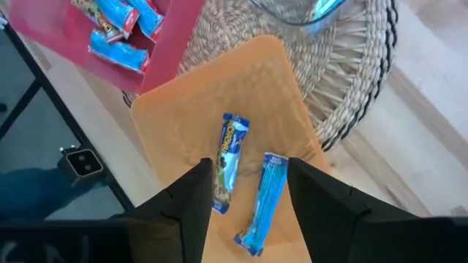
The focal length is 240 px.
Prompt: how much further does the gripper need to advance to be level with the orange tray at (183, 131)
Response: 8.7 inches

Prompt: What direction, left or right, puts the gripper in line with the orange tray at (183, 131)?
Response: left

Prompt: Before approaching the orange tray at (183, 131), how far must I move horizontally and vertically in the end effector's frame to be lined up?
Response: 3.2 inches left and 2.6 inches down

